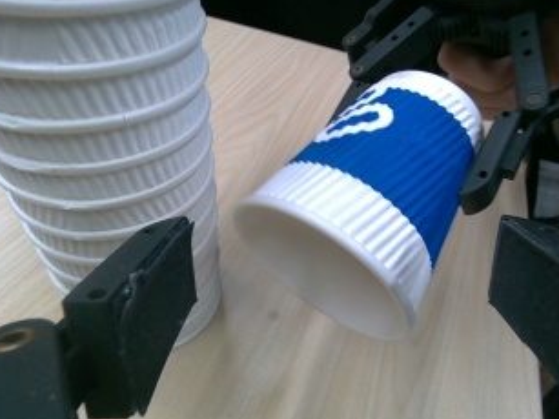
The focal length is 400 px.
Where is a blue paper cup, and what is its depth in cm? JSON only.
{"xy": [343, 223], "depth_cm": 11.5}
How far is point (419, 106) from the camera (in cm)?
14.8
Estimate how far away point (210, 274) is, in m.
0.202
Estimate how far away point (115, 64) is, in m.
0.103
